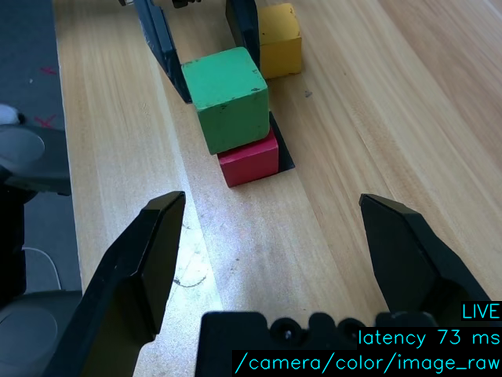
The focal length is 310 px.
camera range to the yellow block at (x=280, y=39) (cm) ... 24.0
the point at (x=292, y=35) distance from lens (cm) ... 24.0
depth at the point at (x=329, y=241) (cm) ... 21.0
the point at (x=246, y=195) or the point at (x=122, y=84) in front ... point at (x=246, y=195)
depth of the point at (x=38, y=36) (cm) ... 153.3
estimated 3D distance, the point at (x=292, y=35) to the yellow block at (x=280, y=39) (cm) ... 1.0
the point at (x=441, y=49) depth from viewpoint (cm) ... 26.5
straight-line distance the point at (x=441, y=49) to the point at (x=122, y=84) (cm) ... 28.5
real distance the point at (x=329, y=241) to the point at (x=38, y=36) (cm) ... 189.4
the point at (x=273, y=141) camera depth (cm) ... 20.3
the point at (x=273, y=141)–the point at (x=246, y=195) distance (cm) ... 4.9
